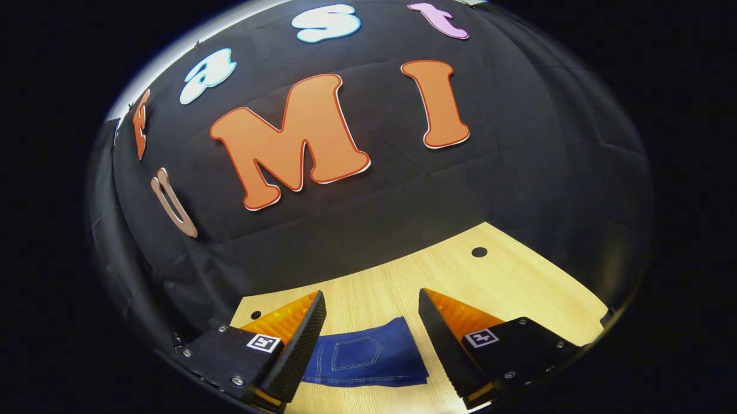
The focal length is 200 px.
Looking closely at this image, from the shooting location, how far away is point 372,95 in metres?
0.400

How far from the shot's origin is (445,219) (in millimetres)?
627

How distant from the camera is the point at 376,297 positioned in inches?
20.32

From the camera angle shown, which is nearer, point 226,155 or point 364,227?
point 226,155

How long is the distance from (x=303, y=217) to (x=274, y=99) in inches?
14.57

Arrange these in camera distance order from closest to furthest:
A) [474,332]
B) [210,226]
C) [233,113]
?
1. [474,332]
2. [233,113]
3. [210,226]

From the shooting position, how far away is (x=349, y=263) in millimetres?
628

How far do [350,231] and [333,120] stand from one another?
13.95 inches

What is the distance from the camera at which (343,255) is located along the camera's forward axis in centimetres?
60.5

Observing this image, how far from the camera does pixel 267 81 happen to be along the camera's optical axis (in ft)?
1.097

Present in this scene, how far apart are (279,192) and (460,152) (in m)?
0.534

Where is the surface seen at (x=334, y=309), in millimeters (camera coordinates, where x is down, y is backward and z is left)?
(357, -505, 104)

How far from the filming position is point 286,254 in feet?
1.841

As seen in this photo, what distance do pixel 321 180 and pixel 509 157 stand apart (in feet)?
2.171

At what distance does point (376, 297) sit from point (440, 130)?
1.899 ft

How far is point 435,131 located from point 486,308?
1.771 ft

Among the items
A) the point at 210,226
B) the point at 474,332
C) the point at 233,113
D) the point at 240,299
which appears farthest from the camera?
the point at 240,299

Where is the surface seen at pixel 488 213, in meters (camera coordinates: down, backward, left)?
(0.026, -0.670, -0.486)

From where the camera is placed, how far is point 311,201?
49.5cm

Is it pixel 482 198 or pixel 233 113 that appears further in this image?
pixel 482 198

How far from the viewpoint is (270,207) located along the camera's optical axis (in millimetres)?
478

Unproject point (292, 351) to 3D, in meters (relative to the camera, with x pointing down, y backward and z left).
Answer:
(0.080, -0.063, 0.037)

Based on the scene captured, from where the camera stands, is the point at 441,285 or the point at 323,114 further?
the point at 441,285
